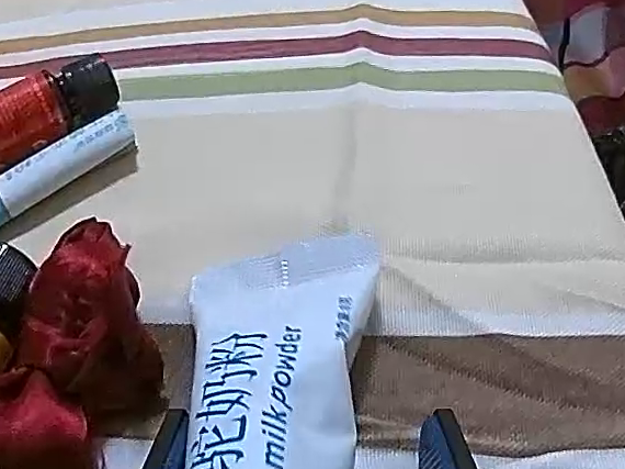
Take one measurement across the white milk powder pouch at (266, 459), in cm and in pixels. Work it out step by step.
Physical span ≈ 2.5 cm
Edges: (186, 451), (353, 468)
Span in pixels = √((353 - 186)² + (468 - 451)²) = 168 px
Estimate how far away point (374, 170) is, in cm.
18.0
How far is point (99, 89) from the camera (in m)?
0.20
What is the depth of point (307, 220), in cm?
17.0
